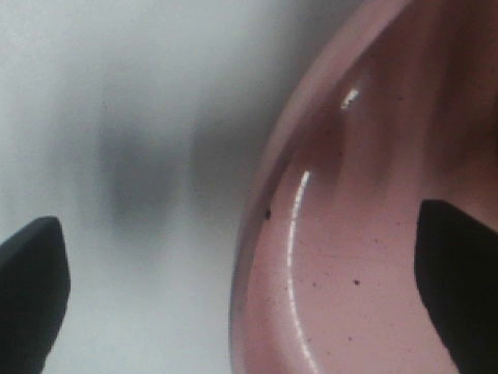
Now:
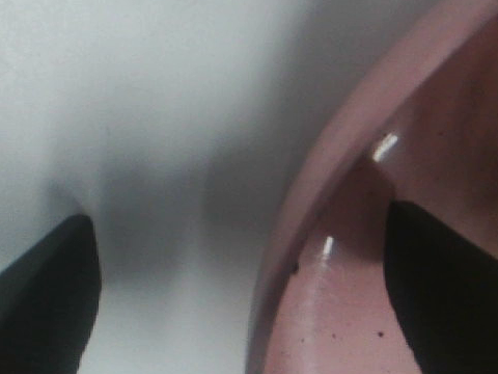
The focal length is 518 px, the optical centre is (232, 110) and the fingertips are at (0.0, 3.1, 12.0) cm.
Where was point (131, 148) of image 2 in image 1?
[123, 118]
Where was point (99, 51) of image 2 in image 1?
[92, 33]
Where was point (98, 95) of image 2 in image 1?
[92, 72]
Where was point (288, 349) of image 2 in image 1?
[273, 296]
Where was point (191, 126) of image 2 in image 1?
[177, 97]
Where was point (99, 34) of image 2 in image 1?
[92, 18]
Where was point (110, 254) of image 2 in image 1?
[109, 211]
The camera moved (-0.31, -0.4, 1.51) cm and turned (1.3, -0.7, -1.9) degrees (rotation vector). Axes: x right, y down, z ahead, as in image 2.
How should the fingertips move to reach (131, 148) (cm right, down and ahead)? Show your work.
Match in image 1: (123, 118)
Lens distortion: small
Without the rotation = (123, 118) rotated by (-1.3, 0.7, 1.9) degrees = (129, 126)
Parallax in y = 126 − 148 = -22 px
Pixels from centre = 126 − 110 = 16 px
Depth = (focal length × move down − pixels from centre × move ahead) ÷ parallax = (518 × (-0.4) − 16 × 1.51) ÷ (-22) = (-207.2 − 24.16) ÷ (-22) = -231.36 ÷ (-22) = 10.5 cm
Right of the camera = (x − centre x) × depth ÷ focal length = (131 − 232) × 10.5 ÷ 518 = -2.0 cm
Down from the camera = (y − centre y) × depth ÷ focal length = (148 − 110) × 10.5 ÷ 518 = 0.8 cm
From the fingertips = (right, down, depth) − fingertips = (-2.0, 0.8, 10.5) − (0.0, 3.1, 12.0) = (-2.0, -2.3, -1.5) cm
Would closing now pinch that exact spot? no
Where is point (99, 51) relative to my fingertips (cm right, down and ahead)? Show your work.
Match in image 1: (92, 33)
Lens distortion: small
Without the rotation = (92, 33) rotated by (-1.3, 0.7, 1.9) degrees = (102, 41)
Parallax in y = 41 − 51 = -10 px
Pixels from centre = 41 − 110 = -69 px
Depth = (focal length × move down − pixels from centre × move ahead) ÷ parallax = (518 × (-0.4) − (-69) × 1.51) ÷ (-10) = (-207.2 − (-104.19)) ÷ (-10) = -103.01 ÷ (-10) = 10.3 cm
Right of the camera = (x − centre x) × depth ÷ focal length = (99 − 232) × 10.3 ÷ 518 = -2.6 cm
Down from the camera = (y − centre y) × depth ÷ focal length = (51 − 110) × 10.3 ÷ 518 = -1.2 cm
From the fingertips = (right, down, depth) − fingertips = (-2.6, -1.2, 10.3) − (0.0, 3.1, 12.0) = (-2.6, -4.3, -1.7) cm
Would closing now pinch that exact spot? no
